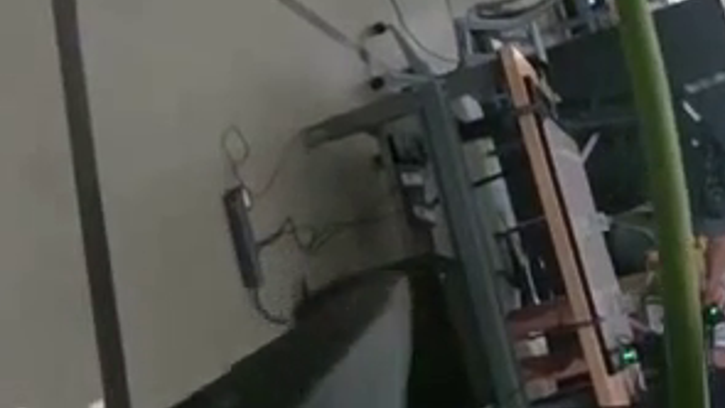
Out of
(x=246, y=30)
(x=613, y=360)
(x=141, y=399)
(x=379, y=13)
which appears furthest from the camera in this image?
(x=379, y=13)

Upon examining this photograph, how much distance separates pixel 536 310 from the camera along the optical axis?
2.57m

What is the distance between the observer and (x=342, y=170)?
3.19m

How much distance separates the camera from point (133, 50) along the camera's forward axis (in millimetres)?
2228

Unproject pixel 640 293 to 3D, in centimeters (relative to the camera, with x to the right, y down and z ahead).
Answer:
(101.7, 33.2, 279.7)

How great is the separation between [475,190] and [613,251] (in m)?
0.61

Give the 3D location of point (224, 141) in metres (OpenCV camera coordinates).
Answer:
(-0.399, -0.192, 2.495)

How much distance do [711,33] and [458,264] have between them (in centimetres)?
185.9

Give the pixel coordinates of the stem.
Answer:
(650, 141)

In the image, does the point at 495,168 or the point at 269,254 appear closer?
the point at 269,254

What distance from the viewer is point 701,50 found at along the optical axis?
11.286 feet

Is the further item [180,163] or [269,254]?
[269,254]

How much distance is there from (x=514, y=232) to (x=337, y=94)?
98.9 cm

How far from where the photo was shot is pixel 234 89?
103.90 inches

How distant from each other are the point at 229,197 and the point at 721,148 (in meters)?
2.05

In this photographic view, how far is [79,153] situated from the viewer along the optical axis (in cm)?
193.3

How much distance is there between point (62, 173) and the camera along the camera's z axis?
1.87 metres

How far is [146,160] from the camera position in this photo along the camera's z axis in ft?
7.02
